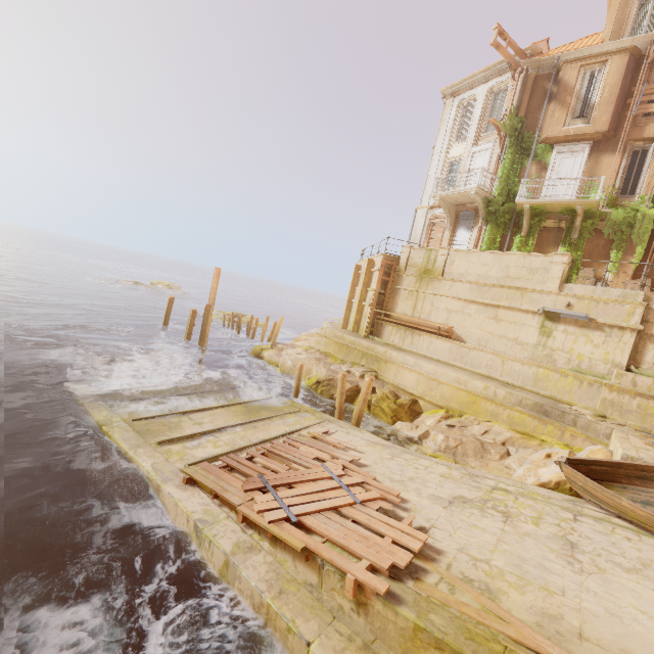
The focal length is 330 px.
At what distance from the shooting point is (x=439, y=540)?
6.14 m

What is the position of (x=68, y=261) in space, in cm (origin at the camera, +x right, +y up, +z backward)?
(-6017, 1537, -7625)

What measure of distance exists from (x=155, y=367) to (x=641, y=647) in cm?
1757

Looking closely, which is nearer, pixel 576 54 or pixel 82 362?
pixel 82 362

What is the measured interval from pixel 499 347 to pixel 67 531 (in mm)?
15457

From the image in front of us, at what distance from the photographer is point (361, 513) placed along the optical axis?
21.0 ft

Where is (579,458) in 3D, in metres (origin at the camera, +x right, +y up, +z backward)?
(6.02, -3.13, -7.79)

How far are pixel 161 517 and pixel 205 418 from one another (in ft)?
14.0

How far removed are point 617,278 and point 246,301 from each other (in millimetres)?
62880

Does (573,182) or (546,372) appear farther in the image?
(573,182)

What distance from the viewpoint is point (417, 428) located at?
13.4 m

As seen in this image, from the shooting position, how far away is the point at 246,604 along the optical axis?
518 centimetres

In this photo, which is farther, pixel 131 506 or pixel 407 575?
pixel 131 506

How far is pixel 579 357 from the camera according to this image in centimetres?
1242

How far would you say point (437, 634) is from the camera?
164 inches

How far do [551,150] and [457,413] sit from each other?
1595 centimetres

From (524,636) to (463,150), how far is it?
25.0 meters

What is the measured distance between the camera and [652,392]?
1055cm

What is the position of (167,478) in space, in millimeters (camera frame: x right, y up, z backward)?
(-3668, -3480, -7500)

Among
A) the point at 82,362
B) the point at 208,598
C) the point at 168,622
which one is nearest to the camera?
the point at 168,622

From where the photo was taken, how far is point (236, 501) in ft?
21.3

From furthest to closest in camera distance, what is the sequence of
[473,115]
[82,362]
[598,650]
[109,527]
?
1. [473,115]
2. [82,362]
3. [109,527]
4. [598,650]

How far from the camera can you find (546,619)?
4.54m
